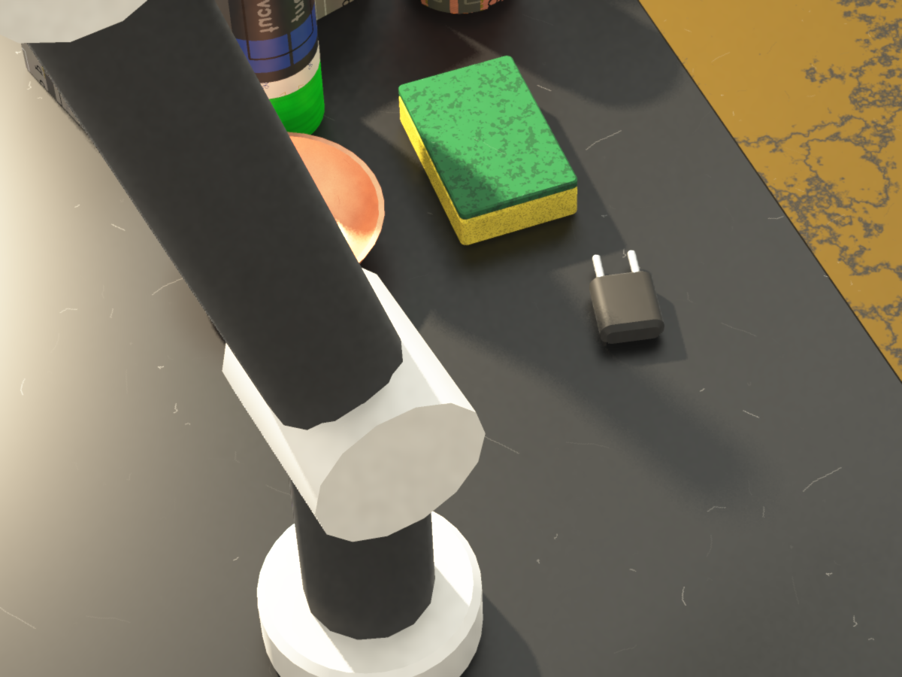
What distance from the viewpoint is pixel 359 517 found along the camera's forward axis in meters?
1.06

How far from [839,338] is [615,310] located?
0.387ft

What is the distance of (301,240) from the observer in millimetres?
942

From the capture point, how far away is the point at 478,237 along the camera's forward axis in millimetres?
1361

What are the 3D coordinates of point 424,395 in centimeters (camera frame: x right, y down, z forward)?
(-1.1, 2.3, 103.5)

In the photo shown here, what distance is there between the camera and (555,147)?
137.2 cm

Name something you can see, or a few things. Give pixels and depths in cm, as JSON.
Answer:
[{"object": "charger", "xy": [625, 304], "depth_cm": 131.7}]

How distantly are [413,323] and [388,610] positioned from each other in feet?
0.73

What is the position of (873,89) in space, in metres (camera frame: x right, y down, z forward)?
(0.385, -0.227, 2.310)

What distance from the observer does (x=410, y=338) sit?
1.06 metres

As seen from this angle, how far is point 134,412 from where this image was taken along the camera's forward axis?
1300 mm

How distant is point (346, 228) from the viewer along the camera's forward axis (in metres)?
1.36

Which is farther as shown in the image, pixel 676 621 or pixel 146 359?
pixel 146 359

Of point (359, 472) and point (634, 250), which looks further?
point (634, 250)

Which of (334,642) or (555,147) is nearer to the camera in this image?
(334,642)

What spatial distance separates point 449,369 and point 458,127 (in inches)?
5.87

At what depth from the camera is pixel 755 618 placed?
1.21 meters
